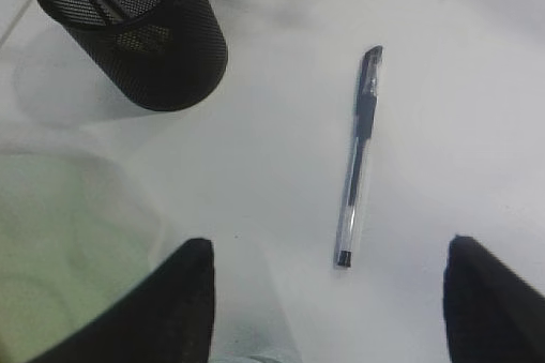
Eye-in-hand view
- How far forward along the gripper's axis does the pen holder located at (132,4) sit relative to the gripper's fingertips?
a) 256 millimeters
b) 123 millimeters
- a
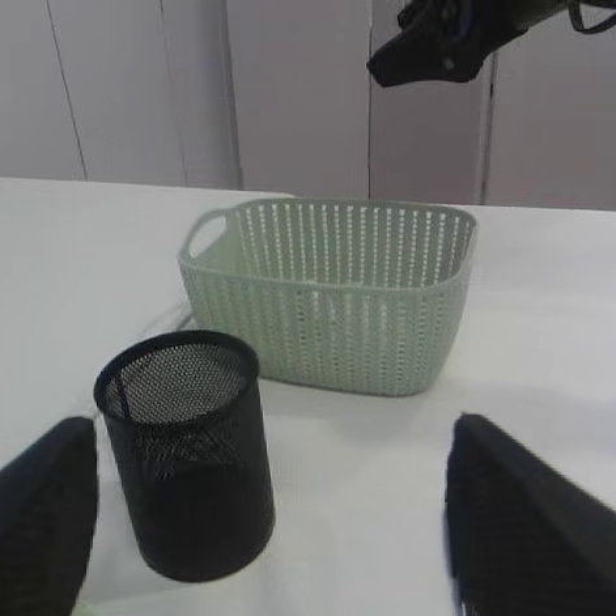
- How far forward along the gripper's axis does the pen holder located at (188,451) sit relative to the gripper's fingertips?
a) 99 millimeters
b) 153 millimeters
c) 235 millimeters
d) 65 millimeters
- b
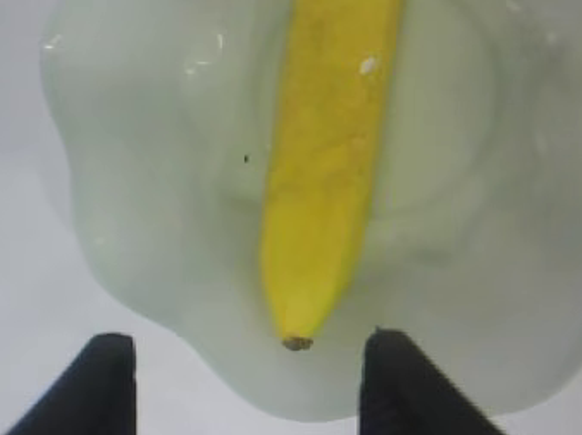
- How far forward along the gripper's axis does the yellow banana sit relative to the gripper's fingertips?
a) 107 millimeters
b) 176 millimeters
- b
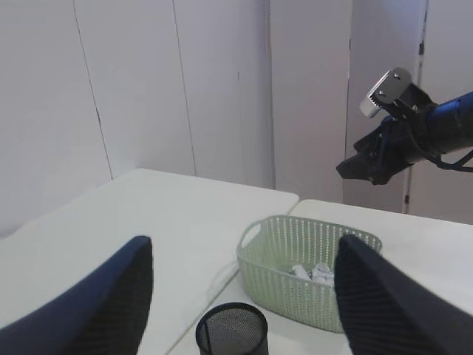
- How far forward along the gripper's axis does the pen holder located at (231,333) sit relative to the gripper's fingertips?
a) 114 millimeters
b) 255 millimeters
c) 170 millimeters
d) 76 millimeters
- b
